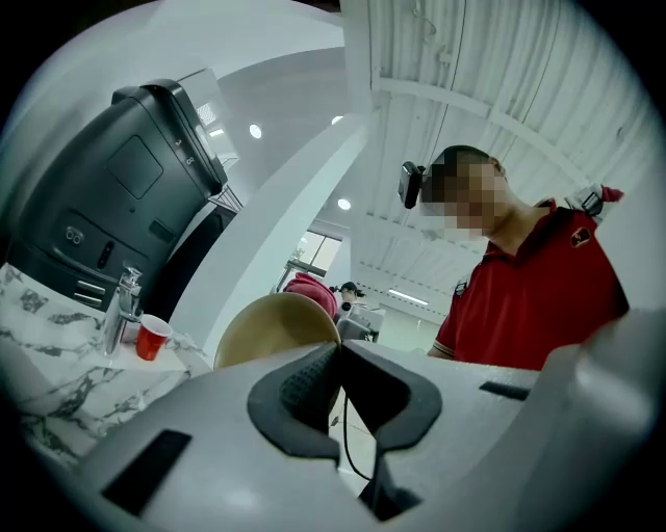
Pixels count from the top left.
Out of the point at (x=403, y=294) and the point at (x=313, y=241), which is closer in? the point at (x=403, y=294)
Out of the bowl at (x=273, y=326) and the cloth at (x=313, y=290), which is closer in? the bowl
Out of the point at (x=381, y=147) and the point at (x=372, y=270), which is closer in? the point at (x=381, y=147)
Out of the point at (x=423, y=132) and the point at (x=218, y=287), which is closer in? the point at (x=218, y=287)
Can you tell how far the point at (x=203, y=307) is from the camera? approx. 44.2cm
